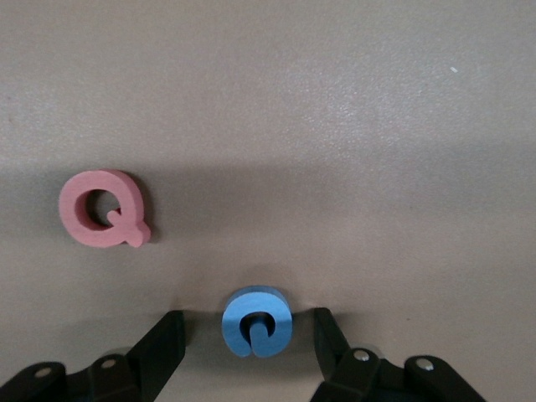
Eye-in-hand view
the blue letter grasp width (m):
0.030
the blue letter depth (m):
0.140
